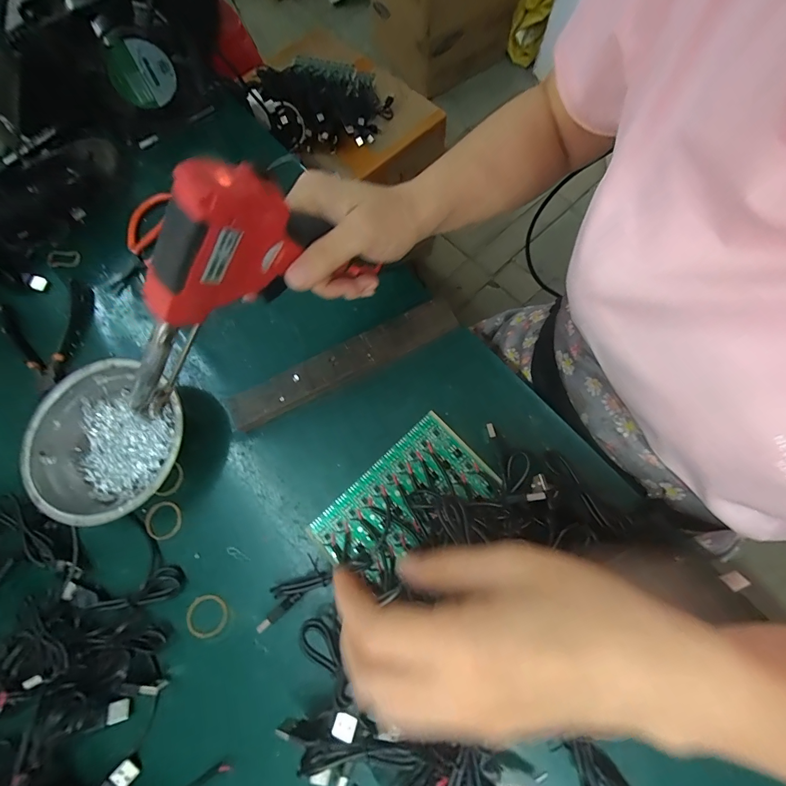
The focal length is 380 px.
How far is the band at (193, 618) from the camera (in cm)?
29.1
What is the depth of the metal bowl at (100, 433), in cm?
31.1
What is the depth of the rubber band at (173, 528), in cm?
31.3
